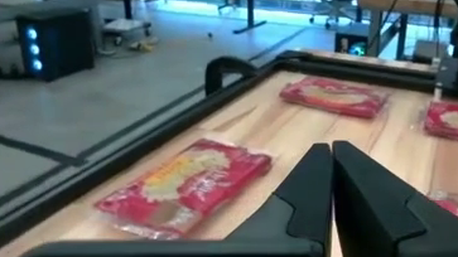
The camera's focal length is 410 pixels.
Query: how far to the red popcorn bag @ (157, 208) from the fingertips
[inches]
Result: The gap is 12.6 inches.
